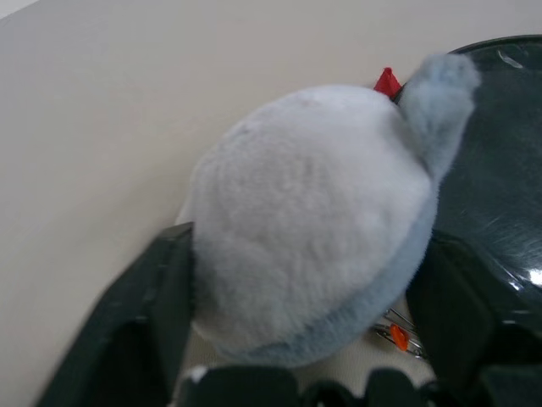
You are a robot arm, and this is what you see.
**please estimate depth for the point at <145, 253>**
7.5 centimeters.

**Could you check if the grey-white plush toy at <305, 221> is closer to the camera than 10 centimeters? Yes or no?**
Yes.

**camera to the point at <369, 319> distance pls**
7.2 centimeters.

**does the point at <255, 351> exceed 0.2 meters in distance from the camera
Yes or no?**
No.

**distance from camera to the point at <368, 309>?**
7.0 centimeters.

